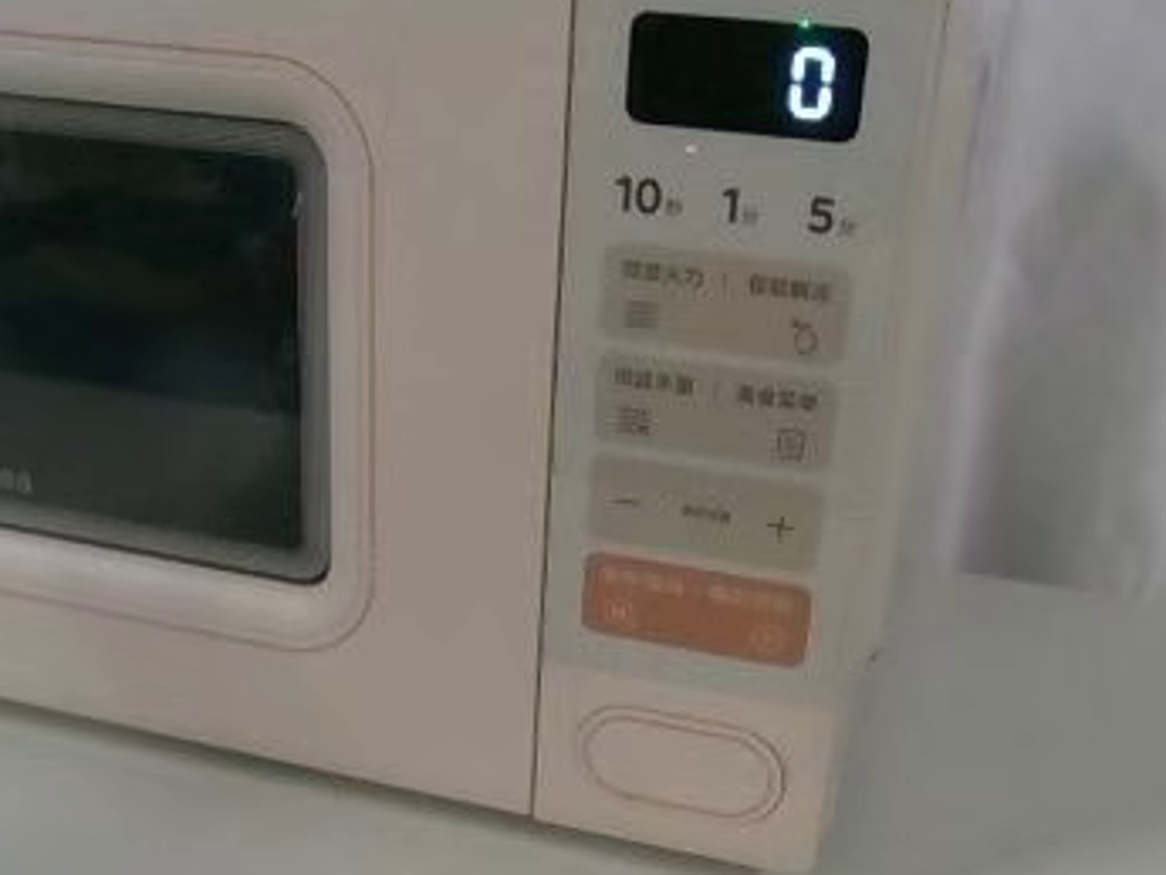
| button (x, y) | (681, 758) |
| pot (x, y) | not in the image |
